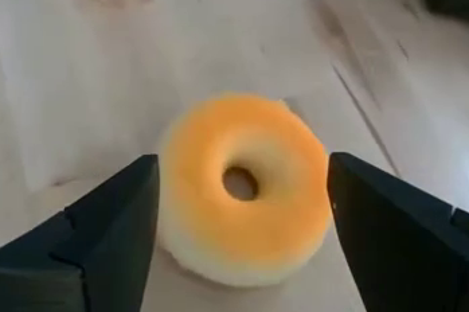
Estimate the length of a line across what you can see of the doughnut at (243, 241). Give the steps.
Actual size ≈ 8.0 cm
Opposite edges: (244, 94), (244, 285)
Size in pixels = 285 - 94 = 191 px
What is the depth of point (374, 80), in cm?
26.0
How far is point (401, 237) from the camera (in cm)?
7.6
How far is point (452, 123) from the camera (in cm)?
25.6
